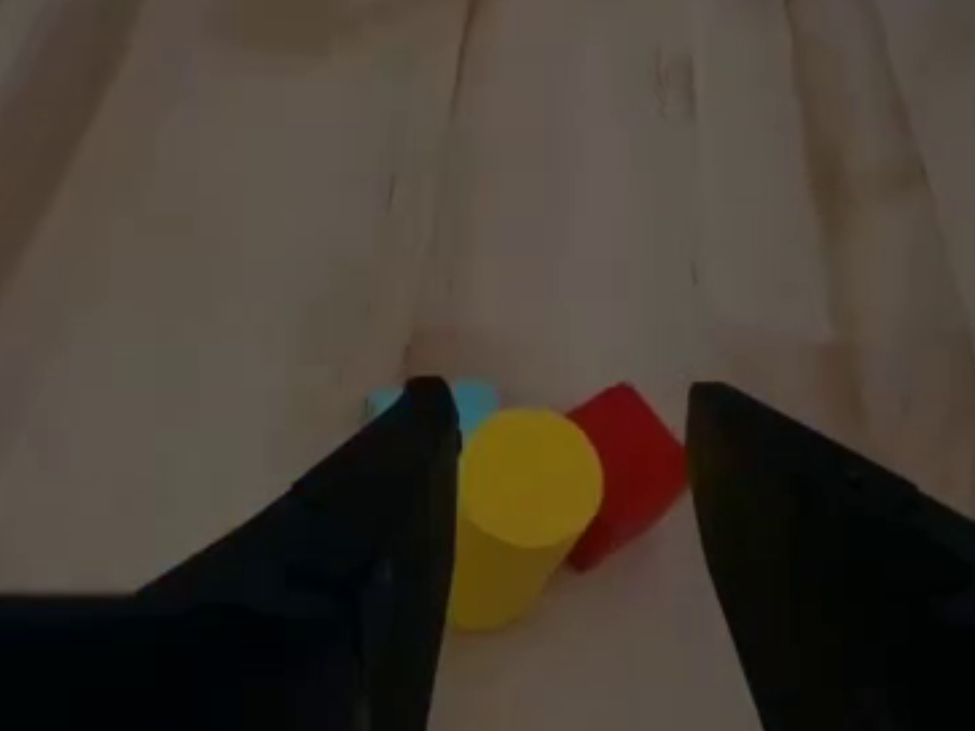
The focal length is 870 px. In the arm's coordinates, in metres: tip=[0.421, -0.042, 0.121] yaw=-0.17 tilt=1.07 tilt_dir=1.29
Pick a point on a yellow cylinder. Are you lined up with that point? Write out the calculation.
Yellow cylinder: at (514, 498)
Where the gripper would land if lowered straight down: (455, 691)
Gap right in the picture ≈ 0.001 m
Gap up in the picture ≈ 0.016 m
Picture right, in the arm's axes = (cos(yaw), sin(yaw)) = (cos(-0.17), sin(-0.17)) = (0.986, -0.169)
Picture up, in the arm's axes = (-sin(yaw), cos(yaw)) = (0.169, 0.986)
Move = gap right × picture right + gap up × picture up = 0.001 × (0.986, -0.169) + 0.016 × (0.169, 0.986) = (0.004, 0.016) m
New position = tip + move = (0.421, -0.042) + (0.004, 0.016) = (0.425, -0.026) m
Distance to move = √(0.004² + 0.016²) = 0.016 m
Lined up (within 0.02 m)? 0.016 < 0.02, so yes
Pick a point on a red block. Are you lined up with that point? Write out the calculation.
Red block: at (632, 466)
Where the gripper would land if lowered straight down: (455, 691)
Gap right in the picture ≈ 0.034 m
Gap up in the picture ≈ 0.041 m
Picture right, in the arm's axes = (cos(yaw), sin(yaw)) = (cos(-0.17), sin(-0.17)) = (0.986, -0.169)
Picture up, in the arm's axes = (-sin(yaw), cos(yaw)) = (0.169, 0.986)
Move = gap right × picture right + gap up × picture up = 0.034 × (0.986, -0.169) + 0.041 × (0.169, 0.986) = (0.040, 0.035) m
New position = tip + move = (0.421, -0.042) + (0.040, 0.035) = (0.461, -0.007) m
Distance to move = √(0.040² + 0.035²) = 0.053 m
Lined up (within 0.02 m)? 0.053 ≥ 0.02, so no
